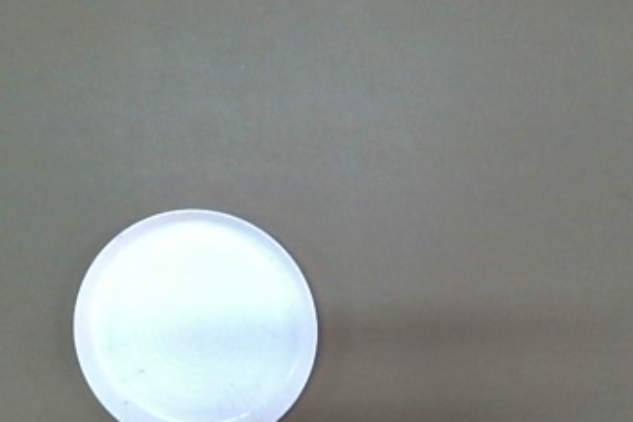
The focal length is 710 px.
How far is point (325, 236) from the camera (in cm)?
54.3
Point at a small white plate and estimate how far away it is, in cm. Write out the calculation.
Location: (194, 307)
Endpoints: (75, 329), (316, 329)
Span in pixels = 316 - 75 = 241 px
True span ≈ 18.4 cm
Depth = focal length · true span / span in pixels = 710 · 18.4 / 241 = 54.2 cm
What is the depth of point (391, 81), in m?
0.53
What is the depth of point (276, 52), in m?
0.52
